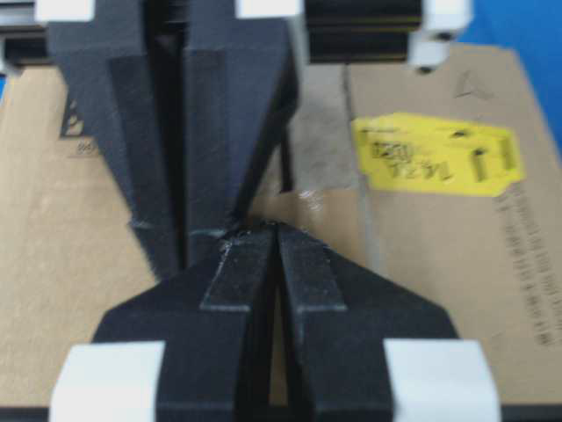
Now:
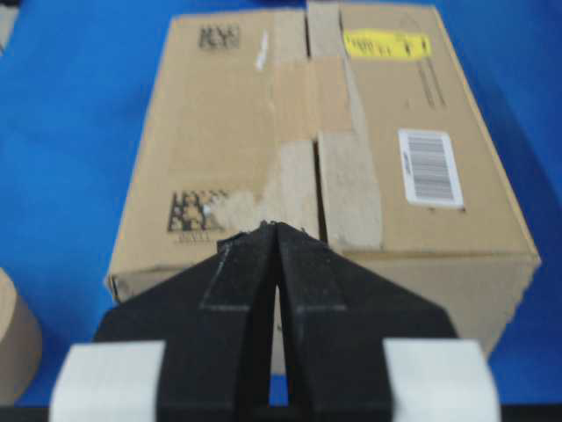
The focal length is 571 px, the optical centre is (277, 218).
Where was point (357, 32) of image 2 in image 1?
[382, 119]
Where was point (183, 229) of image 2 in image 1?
out of view
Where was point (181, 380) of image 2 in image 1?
on the gripper
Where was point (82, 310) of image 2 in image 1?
out of view
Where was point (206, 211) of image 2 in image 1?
out of view
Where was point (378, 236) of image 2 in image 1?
out of view
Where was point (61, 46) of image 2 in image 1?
out of view
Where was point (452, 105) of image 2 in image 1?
out of view
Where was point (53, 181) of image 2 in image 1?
out of view
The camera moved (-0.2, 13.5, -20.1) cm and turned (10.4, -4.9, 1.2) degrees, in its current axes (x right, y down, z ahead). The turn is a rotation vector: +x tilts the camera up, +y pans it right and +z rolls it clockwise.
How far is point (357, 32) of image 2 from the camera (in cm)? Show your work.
Match in image 1: (382, 119)
Lens distortion: small
Without the rotation = (382, 119) rotated by (-10.4, 4.9, -1.2) degrees = (430, 220)
Disparity in y = 220 − 32 = 188 px
Pixels from centre = 220 − 218 = 2 px
Depth = (focal length × move down − pixels from centre × move ahead) / disparity = (571 × 13.5 − 2 × (-20.1)) / 188 = (7708.5 − (-40.2)) / 188 = 7748.7 / 188 = 41.2 cm
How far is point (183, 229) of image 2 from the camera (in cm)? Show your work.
Match in image 1: out of view, so can't triangulate
Estimated depth ≈ 29.3 cm
